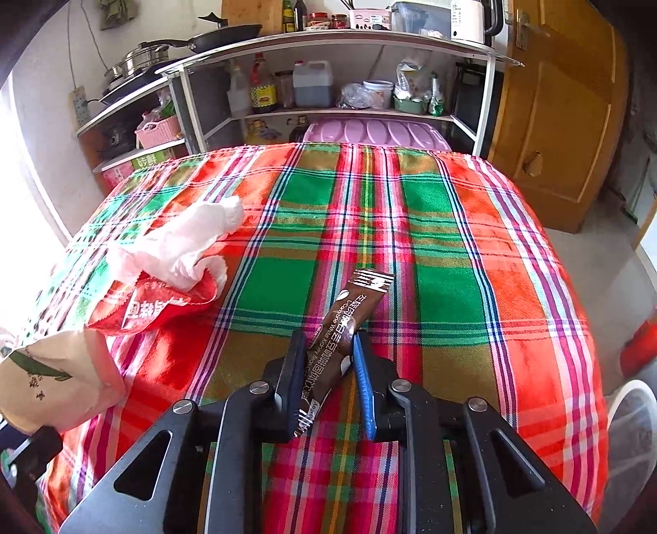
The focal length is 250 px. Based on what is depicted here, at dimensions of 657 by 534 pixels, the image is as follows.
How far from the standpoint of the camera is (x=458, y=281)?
147 millimetres

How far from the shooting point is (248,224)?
194 mm

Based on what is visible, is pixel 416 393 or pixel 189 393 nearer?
pixel 416 393

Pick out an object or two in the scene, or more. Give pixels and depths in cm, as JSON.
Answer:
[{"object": "brown wrapper", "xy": [342, 341], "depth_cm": 11.7}]

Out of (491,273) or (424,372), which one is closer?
(424,372)

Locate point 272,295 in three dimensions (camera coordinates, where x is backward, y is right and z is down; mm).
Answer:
(-151, -33, 12)

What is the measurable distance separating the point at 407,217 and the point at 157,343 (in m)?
0.20

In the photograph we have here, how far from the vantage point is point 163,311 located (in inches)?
5.01

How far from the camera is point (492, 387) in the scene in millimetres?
101

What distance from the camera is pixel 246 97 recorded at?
2.762 ft

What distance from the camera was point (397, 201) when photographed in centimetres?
20.7

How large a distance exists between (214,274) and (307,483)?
0.420 feet

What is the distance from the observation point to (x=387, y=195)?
21.4 cm

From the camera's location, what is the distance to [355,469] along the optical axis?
0.09m

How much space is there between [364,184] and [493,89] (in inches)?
38.08

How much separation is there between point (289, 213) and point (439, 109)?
3.361 ft

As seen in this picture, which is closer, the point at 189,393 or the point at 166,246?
the point at 189,393

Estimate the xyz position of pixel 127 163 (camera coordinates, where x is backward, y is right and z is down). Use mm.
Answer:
(-827, -946, -533)
